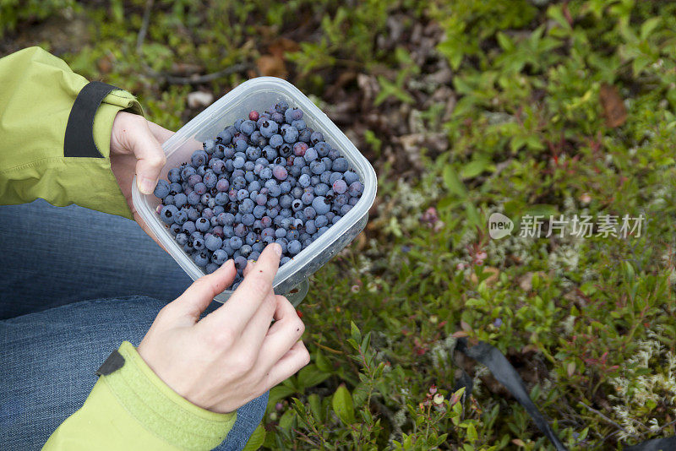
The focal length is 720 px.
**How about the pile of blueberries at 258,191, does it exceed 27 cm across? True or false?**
false

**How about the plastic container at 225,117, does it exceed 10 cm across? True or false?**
true

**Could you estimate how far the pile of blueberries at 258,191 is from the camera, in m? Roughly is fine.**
around 0.55 m

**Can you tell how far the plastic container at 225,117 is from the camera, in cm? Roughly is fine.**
around 60 cm

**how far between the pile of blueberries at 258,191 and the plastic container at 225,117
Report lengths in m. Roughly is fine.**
around 0.09 m

